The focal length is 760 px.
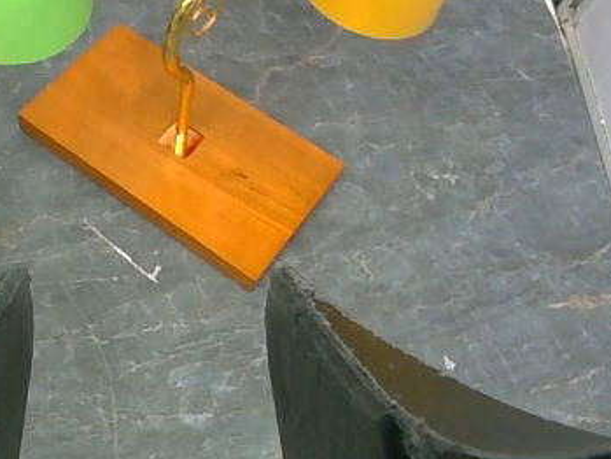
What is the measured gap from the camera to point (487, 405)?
0.291 feet

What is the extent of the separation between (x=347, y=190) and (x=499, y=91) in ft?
0.575

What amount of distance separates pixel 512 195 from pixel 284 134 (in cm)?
18.0

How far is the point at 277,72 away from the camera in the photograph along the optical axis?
619mm

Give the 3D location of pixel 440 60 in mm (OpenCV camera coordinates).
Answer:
(110, -143, 667)

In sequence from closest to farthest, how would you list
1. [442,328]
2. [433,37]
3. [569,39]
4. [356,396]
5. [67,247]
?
[356,396], [67,247], [442,328], [433,37], [569,39]

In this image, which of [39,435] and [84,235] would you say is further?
[84,235]

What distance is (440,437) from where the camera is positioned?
73 mm

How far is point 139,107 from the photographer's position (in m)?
0.547

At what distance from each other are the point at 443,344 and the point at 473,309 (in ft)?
0.123

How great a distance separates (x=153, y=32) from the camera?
2.004 ft

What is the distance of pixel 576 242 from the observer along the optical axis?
0.603 metres

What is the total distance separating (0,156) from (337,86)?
274 millimetres

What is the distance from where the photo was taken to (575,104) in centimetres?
67.4

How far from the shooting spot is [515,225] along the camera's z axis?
0.599 m

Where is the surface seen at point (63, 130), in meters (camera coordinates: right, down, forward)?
(-0.174, -0.071, 0.522)

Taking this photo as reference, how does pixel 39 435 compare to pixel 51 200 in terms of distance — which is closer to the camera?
pixel 39 435

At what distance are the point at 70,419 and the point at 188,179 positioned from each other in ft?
0.593

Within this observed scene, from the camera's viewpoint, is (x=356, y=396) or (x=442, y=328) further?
(x=442, y=328)

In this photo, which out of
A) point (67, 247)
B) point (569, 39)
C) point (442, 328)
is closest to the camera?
point (67, 247)

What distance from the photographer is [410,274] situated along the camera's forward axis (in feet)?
1.825

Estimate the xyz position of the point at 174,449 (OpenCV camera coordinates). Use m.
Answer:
(-0.080, 0.132, 0.455)

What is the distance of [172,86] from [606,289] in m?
0.345
